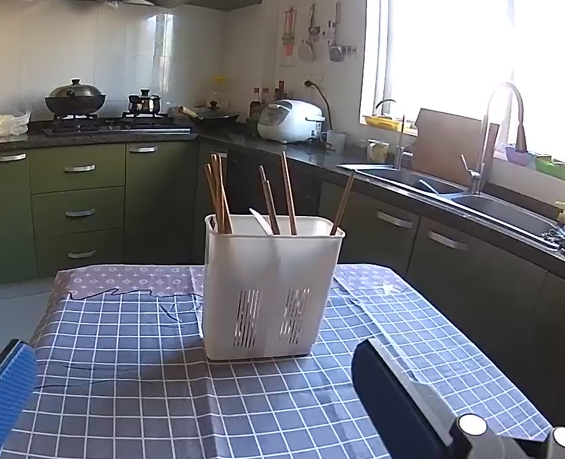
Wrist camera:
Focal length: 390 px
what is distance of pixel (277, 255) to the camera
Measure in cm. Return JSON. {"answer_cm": 39}
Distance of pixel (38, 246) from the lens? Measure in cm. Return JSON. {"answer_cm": 157}
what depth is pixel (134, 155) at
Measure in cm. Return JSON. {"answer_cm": 174}
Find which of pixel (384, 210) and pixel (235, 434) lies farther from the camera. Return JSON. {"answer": "pixel (384, 210)"}
